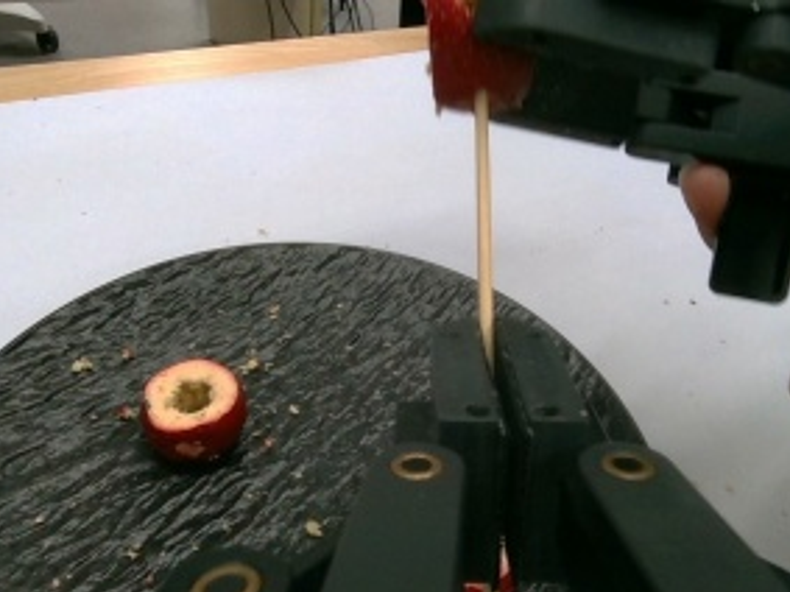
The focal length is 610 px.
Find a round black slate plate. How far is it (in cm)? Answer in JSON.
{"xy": [40, 523], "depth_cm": 15.6}
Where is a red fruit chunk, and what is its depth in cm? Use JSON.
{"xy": [475, 65], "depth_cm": 9.6}
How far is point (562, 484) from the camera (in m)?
0.076
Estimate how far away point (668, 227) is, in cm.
34.3
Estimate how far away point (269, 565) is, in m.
0.061
